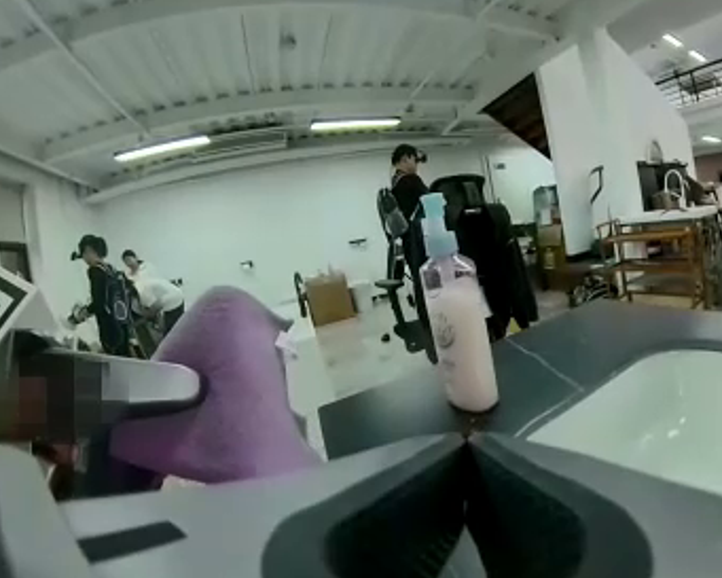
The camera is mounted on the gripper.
For my depth test, please say which of the surface at (221, 324) and the surface at (369, 96) is the farther object.
Answer: the surface at (369, 96)
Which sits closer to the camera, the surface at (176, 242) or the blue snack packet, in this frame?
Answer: No blue snack packet in view, so I can't say.
Where in the image can you see a soap dispenser?
Answer: (460, 329)
